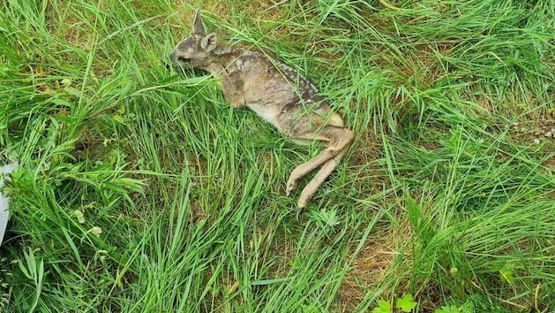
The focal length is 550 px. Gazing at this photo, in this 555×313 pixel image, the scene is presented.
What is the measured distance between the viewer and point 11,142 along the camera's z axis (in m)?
2.89

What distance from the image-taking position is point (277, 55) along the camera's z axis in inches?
122

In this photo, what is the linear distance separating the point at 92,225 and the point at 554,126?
7.94ft

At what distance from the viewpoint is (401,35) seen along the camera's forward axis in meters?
3.09

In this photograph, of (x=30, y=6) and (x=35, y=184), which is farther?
(x=30, y=6)

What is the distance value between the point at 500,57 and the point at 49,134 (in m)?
2.42

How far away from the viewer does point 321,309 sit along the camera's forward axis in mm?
2652

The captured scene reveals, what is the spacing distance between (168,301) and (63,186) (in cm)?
79

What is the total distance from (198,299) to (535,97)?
6.68 feet

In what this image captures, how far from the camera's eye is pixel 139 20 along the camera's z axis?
10.3 feet

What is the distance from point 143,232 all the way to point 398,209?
50.8 inches

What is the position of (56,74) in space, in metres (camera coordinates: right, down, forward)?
(-1.22, -0.45, 3.07)

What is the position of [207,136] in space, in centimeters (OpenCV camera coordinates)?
(-37, -10, 290)

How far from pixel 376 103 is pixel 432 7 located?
0.67m

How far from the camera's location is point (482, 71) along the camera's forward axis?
2.96 meters

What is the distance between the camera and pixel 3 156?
9.44ft

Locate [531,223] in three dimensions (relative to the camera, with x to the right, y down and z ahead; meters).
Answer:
(1.22, 0.32, 2.64)

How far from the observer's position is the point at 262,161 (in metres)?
2.91

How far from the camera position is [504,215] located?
2.67 meters
